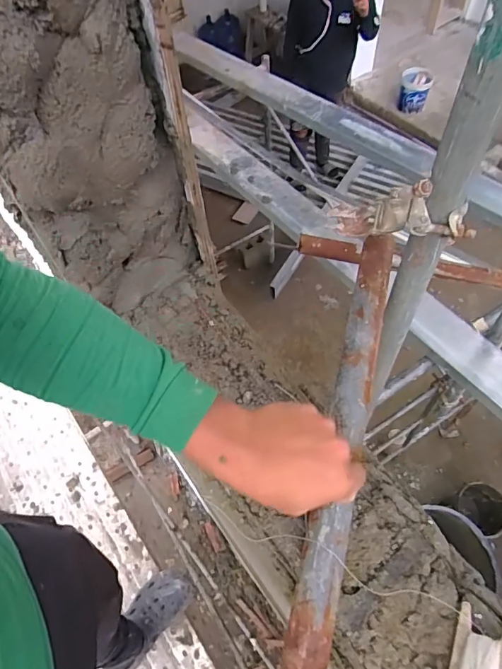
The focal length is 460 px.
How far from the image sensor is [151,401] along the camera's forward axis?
0.366 metres

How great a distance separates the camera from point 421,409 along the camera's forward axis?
1784mm

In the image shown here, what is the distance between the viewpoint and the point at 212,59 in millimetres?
2161

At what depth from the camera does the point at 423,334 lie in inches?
52.48

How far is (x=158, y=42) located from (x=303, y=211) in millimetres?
1205

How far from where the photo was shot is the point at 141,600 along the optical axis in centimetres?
121.3

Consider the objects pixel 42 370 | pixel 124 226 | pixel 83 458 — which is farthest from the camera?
pixel 83 458

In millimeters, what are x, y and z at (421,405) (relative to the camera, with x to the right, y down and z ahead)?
(656, 273, 1758)

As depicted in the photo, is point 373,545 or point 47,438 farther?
point 47,438

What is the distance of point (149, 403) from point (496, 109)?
1.354 feet

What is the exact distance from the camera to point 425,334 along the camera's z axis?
4.382ft

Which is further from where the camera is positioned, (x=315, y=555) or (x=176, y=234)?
(x=176, y=234)

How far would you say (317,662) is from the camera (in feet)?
1.511

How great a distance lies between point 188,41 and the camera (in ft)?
7.259

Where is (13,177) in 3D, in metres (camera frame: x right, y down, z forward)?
(-0.264, -0.175, 0.508)

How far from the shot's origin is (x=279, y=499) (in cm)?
37.9

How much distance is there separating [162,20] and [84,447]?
1322 millimetres

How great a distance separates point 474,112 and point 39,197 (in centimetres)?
46.9

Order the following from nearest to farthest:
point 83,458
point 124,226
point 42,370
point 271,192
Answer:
point 42,370 → point 124,226 → point 83,458 → point 271,192

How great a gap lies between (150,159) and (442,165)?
1.141 ft

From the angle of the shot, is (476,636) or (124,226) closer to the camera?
(476,636)

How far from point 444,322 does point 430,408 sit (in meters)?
0.568

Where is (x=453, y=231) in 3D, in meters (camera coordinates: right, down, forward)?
(0.240, -0.122, 0.542)
